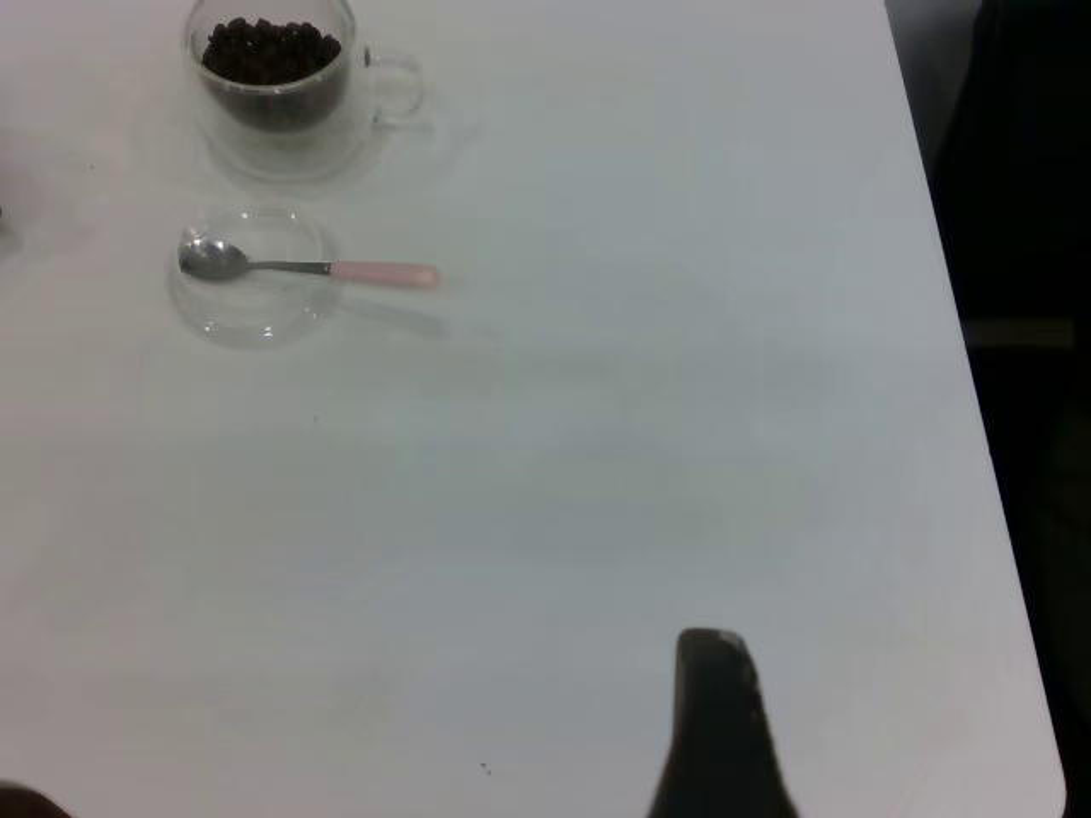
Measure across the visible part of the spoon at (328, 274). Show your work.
Actual span ≈ 13.5 cm
Opposite edges: (177, 255), (432, 287)
Apparent span = √((432 - 177)² + (287 - 255)²) = 257 px
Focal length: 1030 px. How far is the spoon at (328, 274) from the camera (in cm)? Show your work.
Distance from the camera = focal length × actual span / apparent span = 1030 × 13.5 / 257 = 54.1 cm
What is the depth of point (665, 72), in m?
0.64
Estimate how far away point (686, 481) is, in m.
0.51
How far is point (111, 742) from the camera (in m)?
0.43
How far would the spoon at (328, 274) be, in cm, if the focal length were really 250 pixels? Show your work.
Distance from the camera = focal length × actual span / apparent span = 250 × 13.5 / 257 = 13.1 cm
